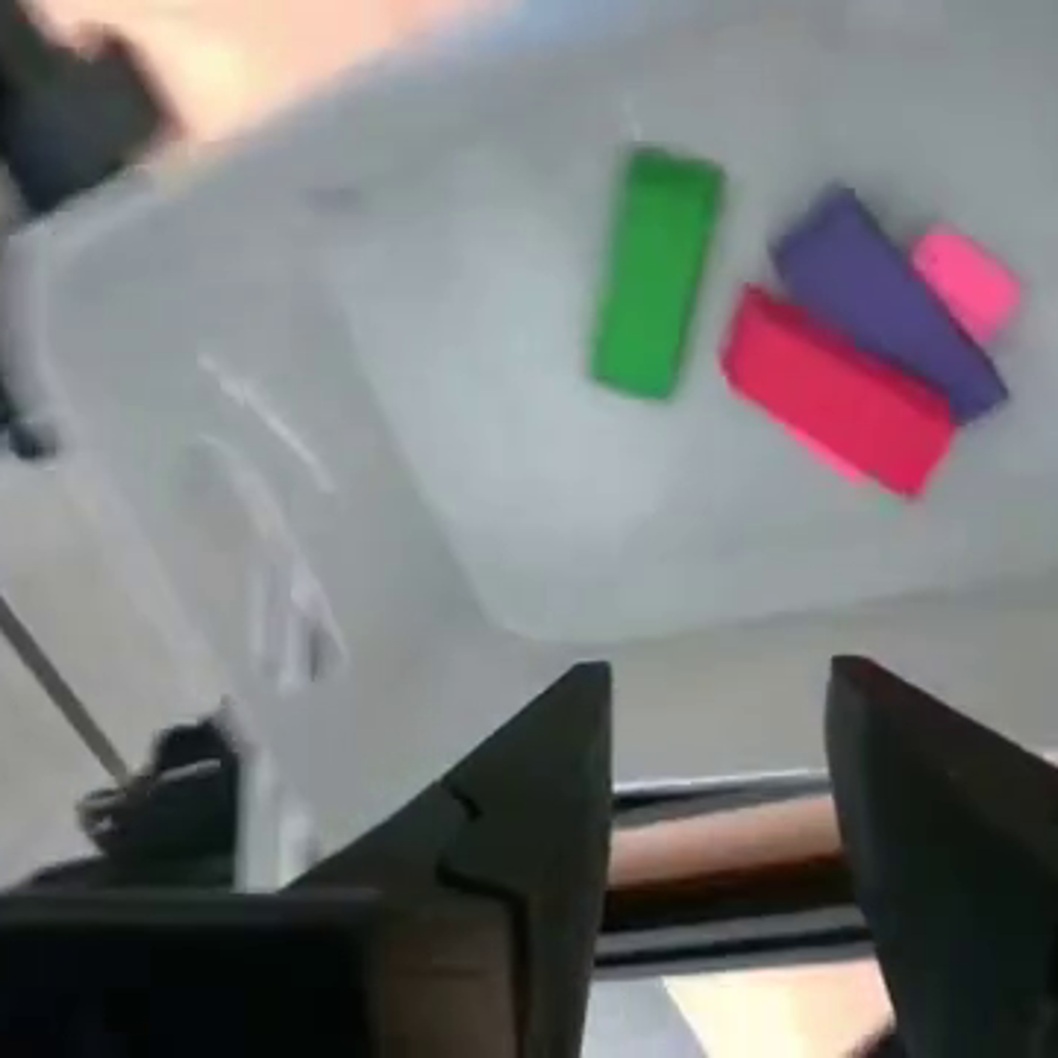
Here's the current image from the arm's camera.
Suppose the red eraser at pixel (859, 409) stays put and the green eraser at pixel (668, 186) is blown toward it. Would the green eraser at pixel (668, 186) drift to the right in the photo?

yes

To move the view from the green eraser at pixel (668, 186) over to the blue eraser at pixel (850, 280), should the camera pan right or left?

right

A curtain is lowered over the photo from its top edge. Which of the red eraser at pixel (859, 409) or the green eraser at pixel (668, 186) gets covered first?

the green eraser

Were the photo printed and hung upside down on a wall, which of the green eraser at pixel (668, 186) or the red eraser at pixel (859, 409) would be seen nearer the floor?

the green eraser

